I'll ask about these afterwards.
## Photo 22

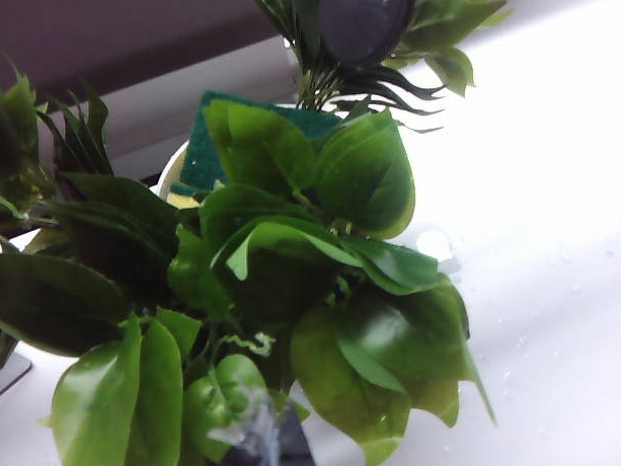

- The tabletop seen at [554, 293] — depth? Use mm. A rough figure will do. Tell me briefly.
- It's about 394 millimeters away.
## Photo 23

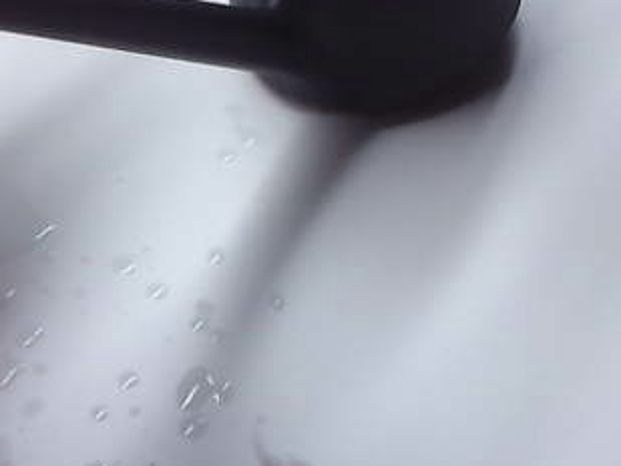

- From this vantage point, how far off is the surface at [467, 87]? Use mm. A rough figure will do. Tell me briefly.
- I'd say 418 millimeters.
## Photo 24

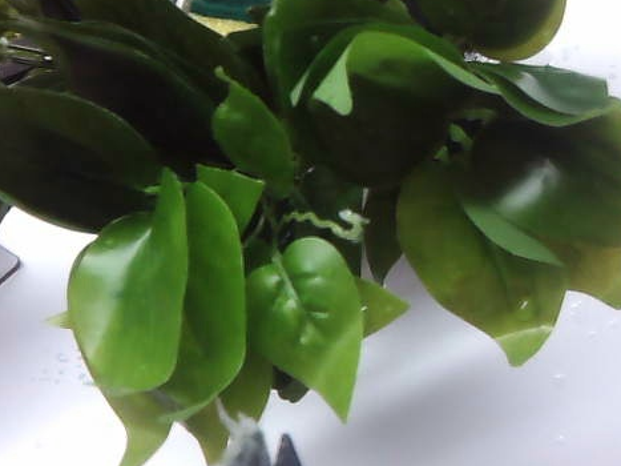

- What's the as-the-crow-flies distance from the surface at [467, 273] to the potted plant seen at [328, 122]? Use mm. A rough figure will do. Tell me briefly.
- roughly 67 millimeters
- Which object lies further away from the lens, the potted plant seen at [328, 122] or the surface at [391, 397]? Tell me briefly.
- I think the surface at [391, 397].
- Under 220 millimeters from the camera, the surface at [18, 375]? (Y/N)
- N
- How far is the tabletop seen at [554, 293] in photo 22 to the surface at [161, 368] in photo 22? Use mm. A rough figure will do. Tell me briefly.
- Just about 351 millimeters.
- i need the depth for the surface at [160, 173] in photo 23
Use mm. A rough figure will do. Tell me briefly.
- It's roughly 409 millimeters from the lens.
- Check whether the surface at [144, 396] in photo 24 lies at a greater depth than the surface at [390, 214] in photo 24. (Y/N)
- N
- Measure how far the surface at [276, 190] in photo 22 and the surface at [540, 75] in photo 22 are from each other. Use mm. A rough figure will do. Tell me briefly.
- I'd say 477 millimeters.
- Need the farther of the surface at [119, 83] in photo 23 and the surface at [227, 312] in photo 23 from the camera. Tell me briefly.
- Looks like the surface at [119, 83] in photo 23.
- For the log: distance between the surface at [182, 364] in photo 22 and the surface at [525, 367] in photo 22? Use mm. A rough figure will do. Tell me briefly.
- Straight line: 301 millimeters.
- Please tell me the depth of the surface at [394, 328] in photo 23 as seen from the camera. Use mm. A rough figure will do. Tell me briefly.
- The surface at [394, 328] in photo 23 sits about 348 millimeters away.
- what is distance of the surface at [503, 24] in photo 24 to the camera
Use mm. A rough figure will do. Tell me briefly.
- It's 174 millimeters away.
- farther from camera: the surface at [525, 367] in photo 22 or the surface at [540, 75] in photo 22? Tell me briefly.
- I think the surface at [540, 75] in photo 22.
